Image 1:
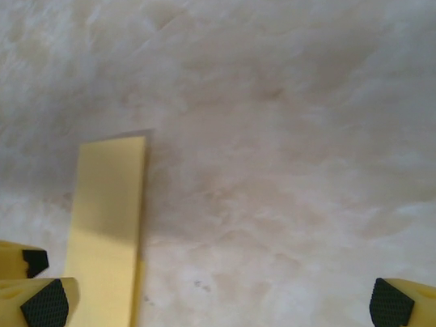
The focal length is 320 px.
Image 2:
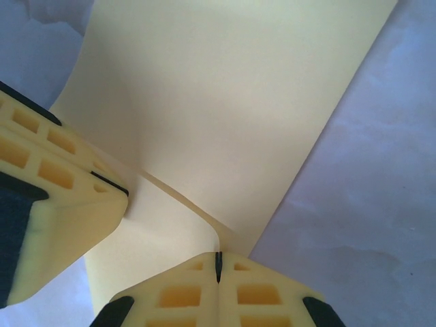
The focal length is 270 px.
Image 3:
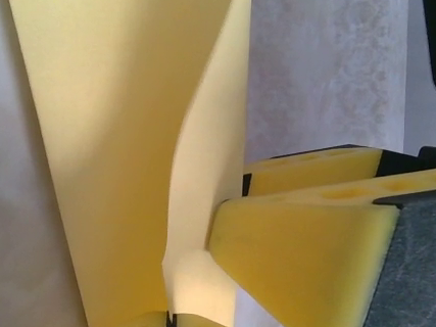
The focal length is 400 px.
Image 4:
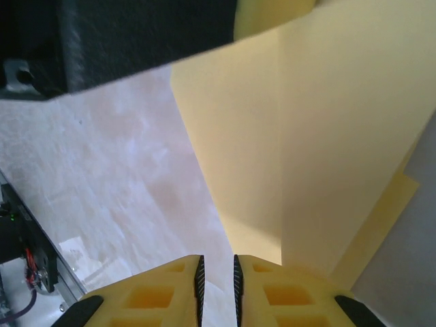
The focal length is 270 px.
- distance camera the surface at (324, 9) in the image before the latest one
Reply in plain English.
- Depth: 23.9 cm.
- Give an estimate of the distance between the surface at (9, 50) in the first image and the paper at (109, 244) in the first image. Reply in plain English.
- About 32.7 cm apart.
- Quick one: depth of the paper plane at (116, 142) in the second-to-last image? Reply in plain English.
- Somewhere near 8.8 cm.
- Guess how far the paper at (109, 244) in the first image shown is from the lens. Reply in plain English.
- It's about 28.8 cm away.
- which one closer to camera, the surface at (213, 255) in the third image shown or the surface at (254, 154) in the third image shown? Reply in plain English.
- That would be the surface at (213, 255) in the third image shown.
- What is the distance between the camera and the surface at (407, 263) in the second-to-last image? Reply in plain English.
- It's about 7.8 cm away.
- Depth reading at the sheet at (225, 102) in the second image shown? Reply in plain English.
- Approximately 9.4 cm.
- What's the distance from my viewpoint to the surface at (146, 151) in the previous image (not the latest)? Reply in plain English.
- That's 9.1 cm.
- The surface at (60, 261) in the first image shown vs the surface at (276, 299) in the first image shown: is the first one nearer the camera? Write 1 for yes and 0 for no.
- 0
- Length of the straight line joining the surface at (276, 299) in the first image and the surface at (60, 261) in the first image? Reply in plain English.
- Around 22.5 cm.
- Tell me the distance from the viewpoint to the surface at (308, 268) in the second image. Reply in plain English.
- It's roughly 8.8 cm from the lens.
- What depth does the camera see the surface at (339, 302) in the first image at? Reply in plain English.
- Roughly 19.1 cm from the viewpoint.
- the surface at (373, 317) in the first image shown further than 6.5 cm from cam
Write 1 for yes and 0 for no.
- 1
